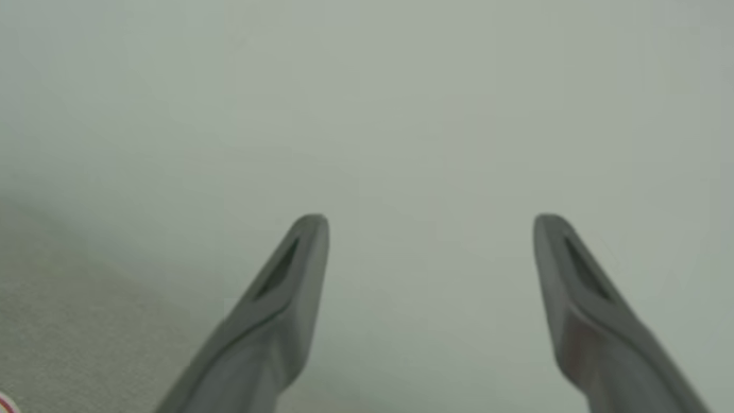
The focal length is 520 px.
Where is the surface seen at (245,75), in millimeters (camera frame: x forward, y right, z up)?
(614, -138, 151)

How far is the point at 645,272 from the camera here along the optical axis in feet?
1.598

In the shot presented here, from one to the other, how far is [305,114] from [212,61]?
133mm

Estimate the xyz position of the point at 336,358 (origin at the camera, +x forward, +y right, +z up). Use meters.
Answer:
(0.657, -0.037, -0.189)

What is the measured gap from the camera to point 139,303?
18.93 inches

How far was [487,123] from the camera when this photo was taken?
1.690 ft

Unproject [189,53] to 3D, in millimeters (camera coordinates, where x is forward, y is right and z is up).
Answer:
(639, -209, 182)

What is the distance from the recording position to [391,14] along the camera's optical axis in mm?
530

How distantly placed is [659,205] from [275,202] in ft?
1.388

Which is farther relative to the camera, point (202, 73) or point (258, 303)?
point (202, 73)

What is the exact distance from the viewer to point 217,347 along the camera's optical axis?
0.267 feet

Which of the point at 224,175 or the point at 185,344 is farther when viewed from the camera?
the point at 224,175

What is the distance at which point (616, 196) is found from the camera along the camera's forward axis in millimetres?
483

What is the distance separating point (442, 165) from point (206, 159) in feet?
0.992

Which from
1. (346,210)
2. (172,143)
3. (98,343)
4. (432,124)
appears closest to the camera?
(98,343)

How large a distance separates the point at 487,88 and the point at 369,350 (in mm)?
341

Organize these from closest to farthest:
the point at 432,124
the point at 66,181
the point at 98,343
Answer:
the point at 98,343, the point at 432,124, the point at 66,181

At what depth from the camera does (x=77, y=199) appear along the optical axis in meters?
0.779

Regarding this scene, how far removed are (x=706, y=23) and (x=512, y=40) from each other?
0.562 feet

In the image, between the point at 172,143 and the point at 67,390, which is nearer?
the point at 67,390

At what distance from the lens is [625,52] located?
45.0 centimetres

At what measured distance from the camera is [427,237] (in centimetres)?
57.0

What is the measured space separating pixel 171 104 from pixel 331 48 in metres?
0.231
